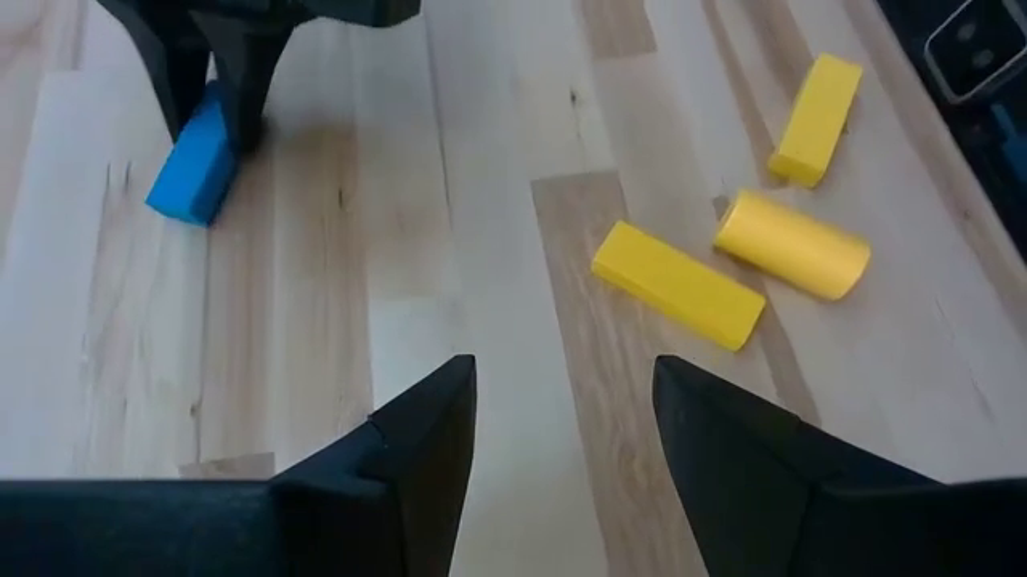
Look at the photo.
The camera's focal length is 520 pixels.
The yellow block at (x=636, y=263): how long? I need it in centimeters. Leave out the unit.

7.5

What gripper opening do I need for the yellow block at (x=636, y=263)? I need it in centimeters. Leave out the unit.

2.8

